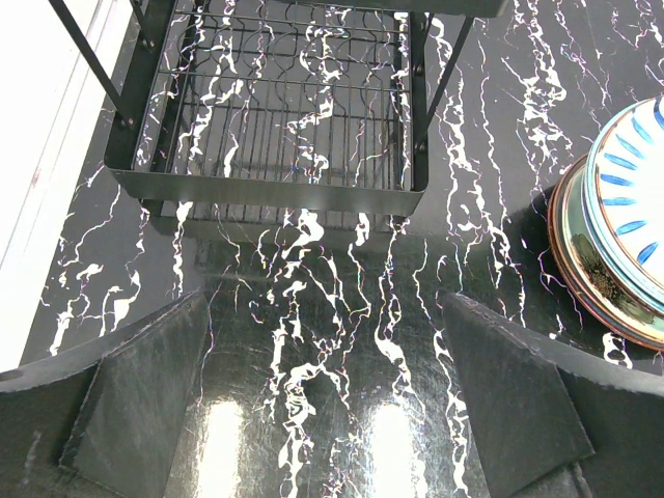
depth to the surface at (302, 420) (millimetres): 340
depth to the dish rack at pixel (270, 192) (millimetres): 360
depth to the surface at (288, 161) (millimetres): 430
